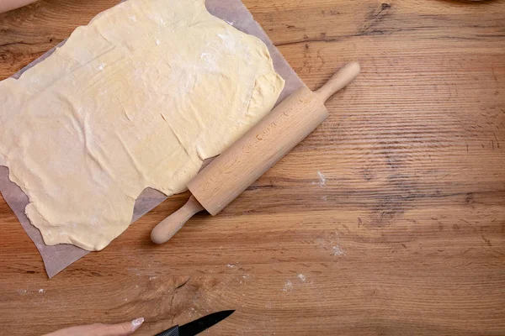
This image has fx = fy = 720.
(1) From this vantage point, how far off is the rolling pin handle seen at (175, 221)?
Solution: 1121 mm
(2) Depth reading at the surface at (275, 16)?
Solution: 1263 mm
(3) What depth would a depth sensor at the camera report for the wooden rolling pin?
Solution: 1128 mm
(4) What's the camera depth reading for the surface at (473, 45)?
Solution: 1248 mm
